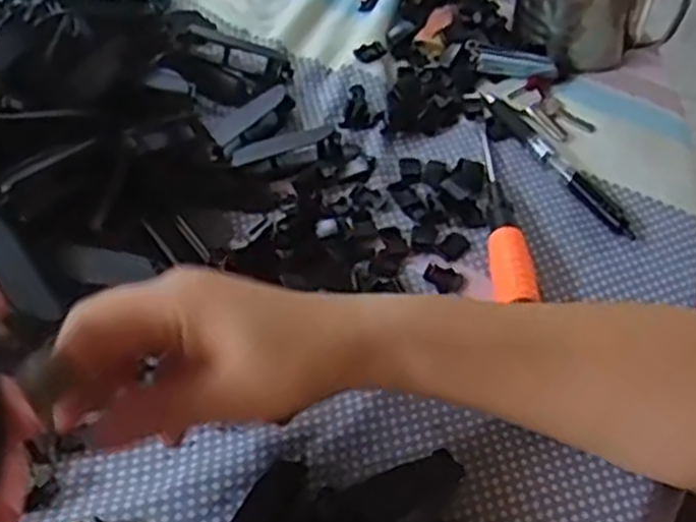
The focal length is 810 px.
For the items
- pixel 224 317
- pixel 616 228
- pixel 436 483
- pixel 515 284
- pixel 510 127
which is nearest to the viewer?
pixel 224 317

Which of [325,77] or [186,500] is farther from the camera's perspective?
[325,77]

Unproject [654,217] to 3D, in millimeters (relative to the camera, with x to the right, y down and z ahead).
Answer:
(176, -25, 461)

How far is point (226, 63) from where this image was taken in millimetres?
538

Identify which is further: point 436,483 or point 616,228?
point 616,228

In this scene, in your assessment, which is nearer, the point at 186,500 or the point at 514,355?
the point at 514,355

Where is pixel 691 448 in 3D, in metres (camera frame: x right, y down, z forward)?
(0.143, 0.078, 0.326)

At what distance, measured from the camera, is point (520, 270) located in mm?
409

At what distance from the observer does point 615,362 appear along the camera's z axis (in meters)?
0.315

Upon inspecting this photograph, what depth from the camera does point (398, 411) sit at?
1.222ft

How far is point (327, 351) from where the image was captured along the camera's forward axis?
0.301 m

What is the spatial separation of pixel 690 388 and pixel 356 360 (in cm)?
13.3

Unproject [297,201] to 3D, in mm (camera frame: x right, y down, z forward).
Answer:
(-28, -32, 456)

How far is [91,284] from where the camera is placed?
38.9 cm

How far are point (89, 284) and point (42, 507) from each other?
105 mm

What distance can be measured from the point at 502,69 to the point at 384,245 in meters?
0.178

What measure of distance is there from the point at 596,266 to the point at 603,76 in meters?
0.174

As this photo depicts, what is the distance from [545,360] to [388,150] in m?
0.215

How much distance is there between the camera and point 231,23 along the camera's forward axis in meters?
0.587

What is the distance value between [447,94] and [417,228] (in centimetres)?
12.4

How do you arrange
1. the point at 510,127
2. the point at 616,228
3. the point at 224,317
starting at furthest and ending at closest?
1. the point at 510,127
2. the point at 616,228
3. the point at 224,317

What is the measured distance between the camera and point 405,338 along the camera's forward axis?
30.7 cm

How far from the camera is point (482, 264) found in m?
0.437
